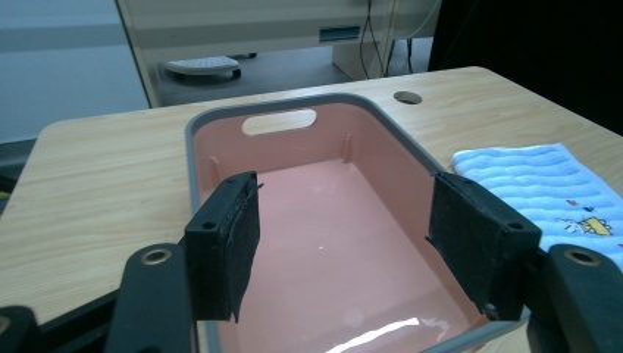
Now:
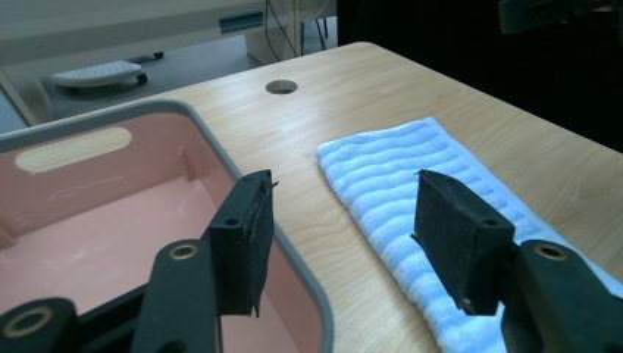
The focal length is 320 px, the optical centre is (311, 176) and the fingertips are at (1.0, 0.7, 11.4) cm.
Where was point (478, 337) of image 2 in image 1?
out of view
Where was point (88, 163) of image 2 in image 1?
[282, 134]
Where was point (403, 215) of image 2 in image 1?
[541, 220]
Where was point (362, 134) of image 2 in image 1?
[494, 148]
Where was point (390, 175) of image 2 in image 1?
[524, 187]
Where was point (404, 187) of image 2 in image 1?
[540, 199]
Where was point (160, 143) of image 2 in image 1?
[334, 128]
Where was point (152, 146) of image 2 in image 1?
[327, 129]
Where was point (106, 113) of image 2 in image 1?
[307, 98]
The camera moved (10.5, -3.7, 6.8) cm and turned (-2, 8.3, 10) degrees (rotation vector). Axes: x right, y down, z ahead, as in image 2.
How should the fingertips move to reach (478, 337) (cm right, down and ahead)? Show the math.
In image 1: out of view, so can't triangulate
Estimated depth ≈ 20.5 cm
Right of the camera = (x − centre x) × depth / focal length = (478 − 311) × 20.5 / 320 = 10.7 cm
Down from the camera = (y − centre y) × depth / focal length = (337 − 176) × 20.5 / 320 = 10.3 cm
From the fingertips = (right, down, depth) − fingertips = (10.7, 10.3, 20.5) − (1.0, 0.7, 11.4) = (9.7, 9.6, 9.1) cm
Is that point where the fingertips would close? no
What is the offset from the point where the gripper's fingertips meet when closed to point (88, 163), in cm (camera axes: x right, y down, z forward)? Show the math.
In image 1: (282, 134)
Lens distortion: small
Corrected for the turn = (282, 134) rotated by (2, -8.3, -10) degrees = (226, 131)
Parallax in x = 226 − 88 = 138 px
Pixels from centre = 226 − 311 = -85 px
Depth = (focal length × move right − pixels from centre × move ahead) / parallax = (320 × 10.5 − (-85) × 6.8) / 138 = (3360 − (-578)) / 138 = 3938 / 138 = 28.5 cm
Right of the camera ≈ -20.0 cm
Down from the camera ≈ -1.2 cm
From the fingertips = (right, down, depth) − fingertips = (-20.0, -1.2, 28.5) − (1.0, 0.7, 11.4) = (-21.0, -1.9, 17.1) cm
Is that point where the fingertips would close? no
